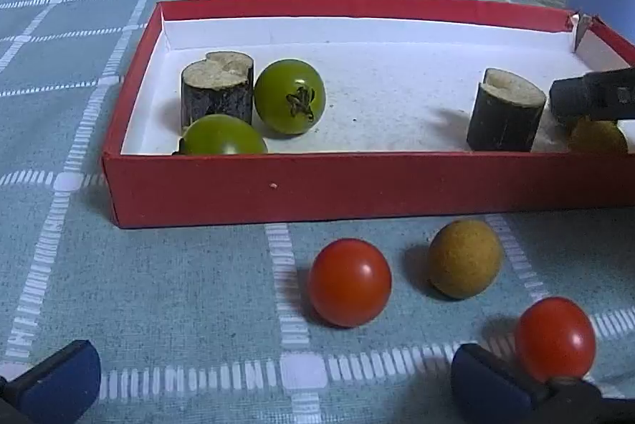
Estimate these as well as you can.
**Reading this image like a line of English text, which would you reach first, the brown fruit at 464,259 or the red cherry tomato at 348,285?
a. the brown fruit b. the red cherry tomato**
b.

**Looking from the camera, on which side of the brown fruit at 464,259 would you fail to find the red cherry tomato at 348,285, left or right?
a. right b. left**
a.

